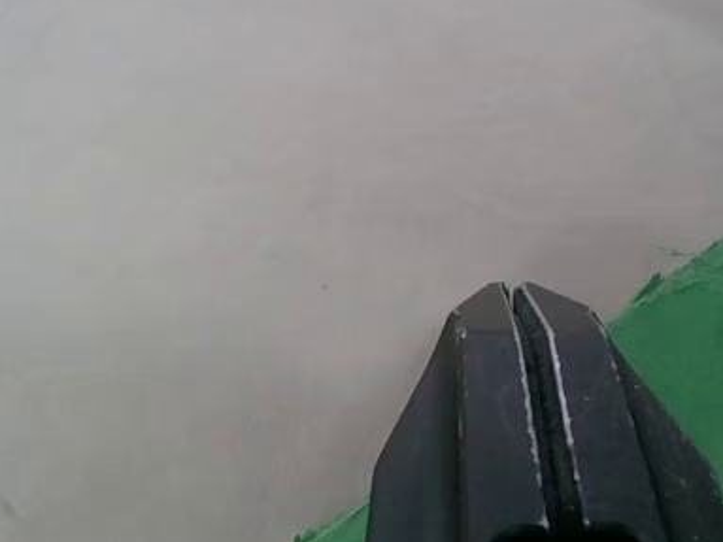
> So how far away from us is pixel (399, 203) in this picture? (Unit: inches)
5.2 in
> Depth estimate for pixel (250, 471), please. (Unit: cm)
10.7 cm
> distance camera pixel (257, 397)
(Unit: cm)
11.4 cm
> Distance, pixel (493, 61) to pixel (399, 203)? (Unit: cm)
4.2 cm
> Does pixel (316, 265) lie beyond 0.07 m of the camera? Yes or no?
Yes
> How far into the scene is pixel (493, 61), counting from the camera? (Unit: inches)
6.0 in
